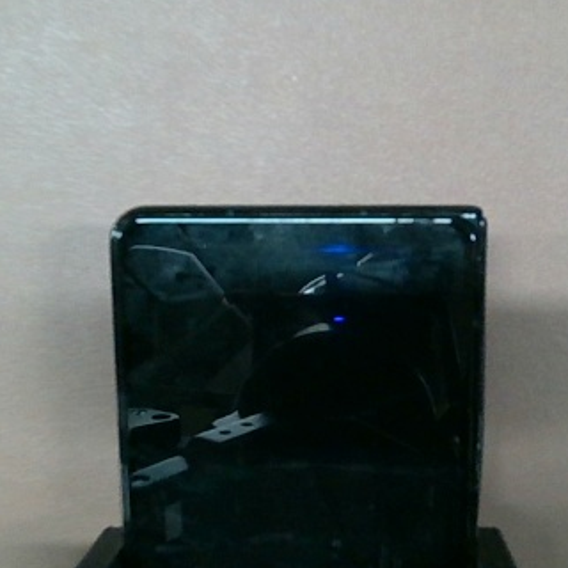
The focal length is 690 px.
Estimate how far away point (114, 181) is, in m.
0.156
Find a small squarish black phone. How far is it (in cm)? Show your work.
Pixel: (297, 345)
Edge pixels: (121, 459), (478, 459)
Size in pixels = 478 − 121 = 357 px
True size ≈ 6.7 cm
Depth = focal length × true size / size in pixels = 690 × 6.7 / 357 = 12.9 cm
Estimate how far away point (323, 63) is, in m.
0.157
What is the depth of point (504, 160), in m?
0.162
